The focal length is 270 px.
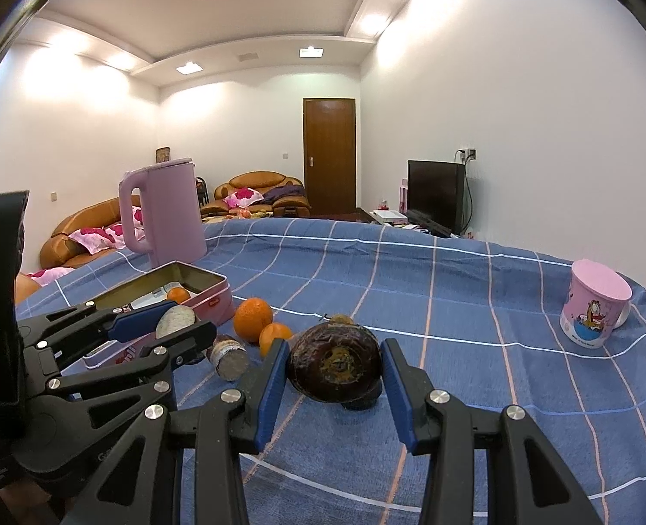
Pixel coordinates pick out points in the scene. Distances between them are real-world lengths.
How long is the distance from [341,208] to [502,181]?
3499 mm

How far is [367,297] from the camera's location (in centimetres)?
34.7

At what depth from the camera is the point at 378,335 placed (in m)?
0.271

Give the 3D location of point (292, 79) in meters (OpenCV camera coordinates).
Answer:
(-0.537, -3.087, 3.677)

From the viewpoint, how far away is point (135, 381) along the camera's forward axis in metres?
0.087

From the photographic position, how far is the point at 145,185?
41.4cm

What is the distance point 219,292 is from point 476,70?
71.92 inches

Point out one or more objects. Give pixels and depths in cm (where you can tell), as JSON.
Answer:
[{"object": "blue checked tablecloth", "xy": [459, 308], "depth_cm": 31.0}, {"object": "dark taro", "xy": [335, 362], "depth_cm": 10.5}, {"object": "brown sofa", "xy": [261, 186], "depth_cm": 383.0}, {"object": "dark television", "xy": [433, 195], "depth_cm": 171.1}, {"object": "pink cartoon cup", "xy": [595, 310]}, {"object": "wooden door", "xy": [330, 152], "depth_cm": 420.2}]

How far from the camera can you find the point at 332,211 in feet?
14.965

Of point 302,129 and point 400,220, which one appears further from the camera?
point 302,129

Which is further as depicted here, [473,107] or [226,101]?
[226,101]

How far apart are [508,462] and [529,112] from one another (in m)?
1.457

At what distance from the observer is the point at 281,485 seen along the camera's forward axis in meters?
0.121

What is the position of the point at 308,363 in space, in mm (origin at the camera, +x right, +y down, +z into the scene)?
(-6, 42, 104)

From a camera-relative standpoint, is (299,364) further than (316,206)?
No

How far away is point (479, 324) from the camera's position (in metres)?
0.271

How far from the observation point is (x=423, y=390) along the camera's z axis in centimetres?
7.6

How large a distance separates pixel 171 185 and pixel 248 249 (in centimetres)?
20.8
